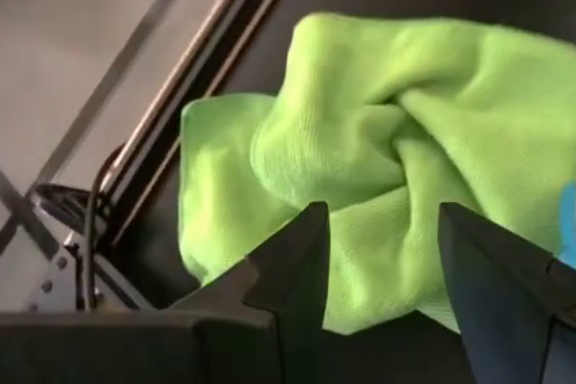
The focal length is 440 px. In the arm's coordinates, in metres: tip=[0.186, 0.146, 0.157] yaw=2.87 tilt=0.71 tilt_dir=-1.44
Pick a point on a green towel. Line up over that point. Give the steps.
Green towel: pixel (435, 128)
Where the gripper would land: (451, 252)
Error right in the image: about -0.001 m
Error up in the image: about 0.063 m
Image right, in the arm's axes = (cos(yaw), sin(yaw)) = (cos(2.87), sin(2.87)) = (-0.963, 0.268)
Image up, in the arm's axes = (-sin(yaw), cos(yaw)) = (-0.268, -0.963)
Move = error right * image right + error up * image up = -0.001 * (-0.963, 0.268) + 0.063 * (-0.268, -0.963) = (-0.016, -0.061) m
Goal = tip + move = (0.186, 0.146) + (-0.016, -0.061) = (0.170, 0.085) m
Length of the move = sqrt((-0.016)^2 + (-0.061)^2) = 0.063 m
Lined up already (within 0.02 m)? 0.063 >= 0.02, so no
